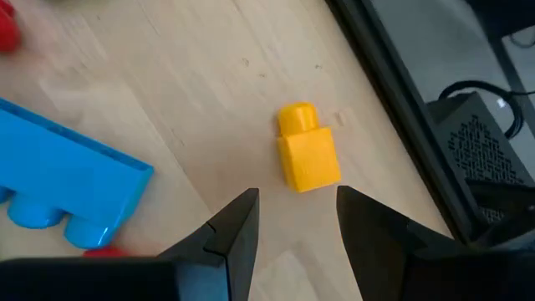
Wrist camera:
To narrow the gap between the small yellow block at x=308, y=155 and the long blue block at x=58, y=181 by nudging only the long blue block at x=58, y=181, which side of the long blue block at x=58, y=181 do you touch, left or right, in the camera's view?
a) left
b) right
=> a) left
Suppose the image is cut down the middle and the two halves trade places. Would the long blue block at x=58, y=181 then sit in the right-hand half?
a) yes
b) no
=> a) yes
